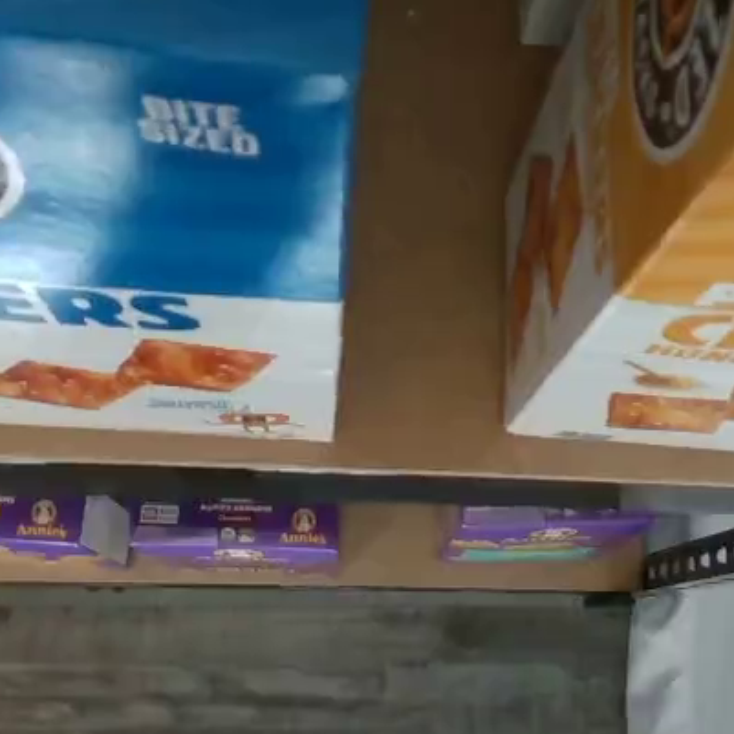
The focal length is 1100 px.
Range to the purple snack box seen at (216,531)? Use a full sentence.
Measured from the camera, the purple snack box seen at (216,531) is 748 millimetres away.
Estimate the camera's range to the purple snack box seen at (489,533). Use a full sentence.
The camera sees the purple snack box seen at (489,533) at a depth of 801 millimetres.
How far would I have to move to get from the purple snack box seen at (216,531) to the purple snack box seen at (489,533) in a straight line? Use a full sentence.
The 3D distance between the purple snack box seen at (216,531) and the purple snack box seen at (489,533) comes to 195 millimetres.
